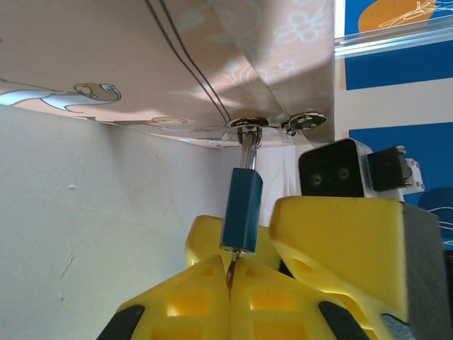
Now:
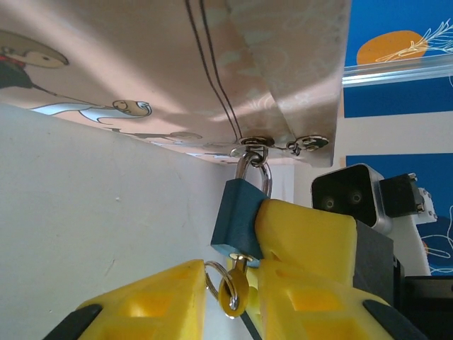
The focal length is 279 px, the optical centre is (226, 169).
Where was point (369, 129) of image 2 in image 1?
[372, 100]
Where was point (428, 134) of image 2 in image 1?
[435, 102]
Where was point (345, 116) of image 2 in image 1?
[347, 88]
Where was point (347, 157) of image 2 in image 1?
[350, 131]
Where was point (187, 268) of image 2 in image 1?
on the gripper
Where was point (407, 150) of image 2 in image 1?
[412, 121]
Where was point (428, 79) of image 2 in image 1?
[435, 44]
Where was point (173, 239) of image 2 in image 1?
[153, 227]
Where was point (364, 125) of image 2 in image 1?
[367, 97]
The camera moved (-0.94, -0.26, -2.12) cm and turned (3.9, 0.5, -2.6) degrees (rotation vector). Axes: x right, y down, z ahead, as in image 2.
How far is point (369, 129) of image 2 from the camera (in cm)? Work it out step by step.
Same point in image 1: (372, 100)
Lens distortion: small
Corrected for the turn = (372, 100) rotated by (-3.9, -0.5, 2.6) degrees = (369, 127)
Parallax in y = 127 − 129 = -2 px, too small to triangulate
Estimated depth ≈ 74.8 cm
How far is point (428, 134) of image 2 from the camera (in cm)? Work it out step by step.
Same point in image 1: (435, 102)
Lens distortion: small
Corrected for the turn = (435, 102) rotated by (-3.9, -0.5, 2.6) degrees = (431, 131)
Parallax in x = 431 − 428 = 3 px, too small to triangulate
Estimated depth ≈ 70.2 cm
